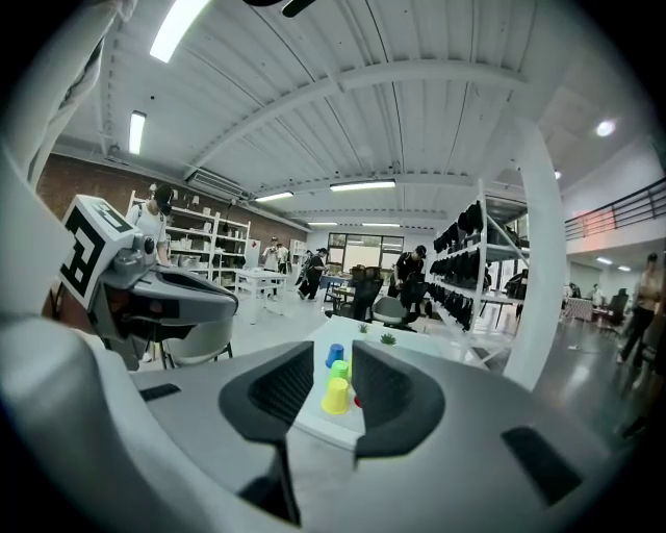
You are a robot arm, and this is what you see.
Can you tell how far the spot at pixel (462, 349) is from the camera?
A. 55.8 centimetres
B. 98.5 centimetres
B
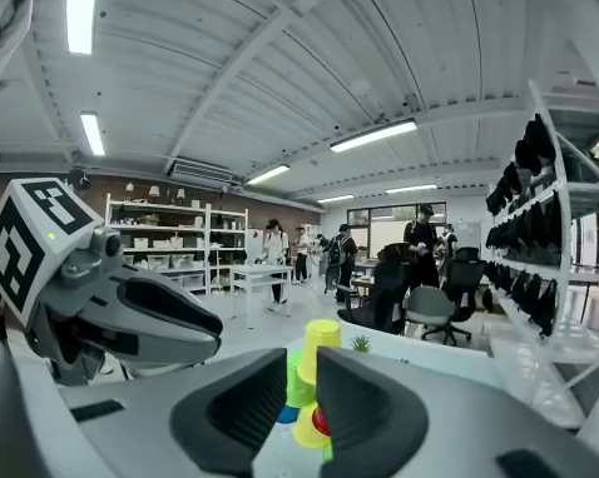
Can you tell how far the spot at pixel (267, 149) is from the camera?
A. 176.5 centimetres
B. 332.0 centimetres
B
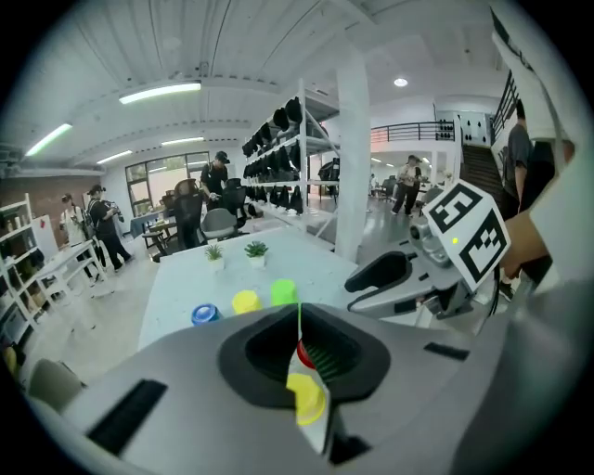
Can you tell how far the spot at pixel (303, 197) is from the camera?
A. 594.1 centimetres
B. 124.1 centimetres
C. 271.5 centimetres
B
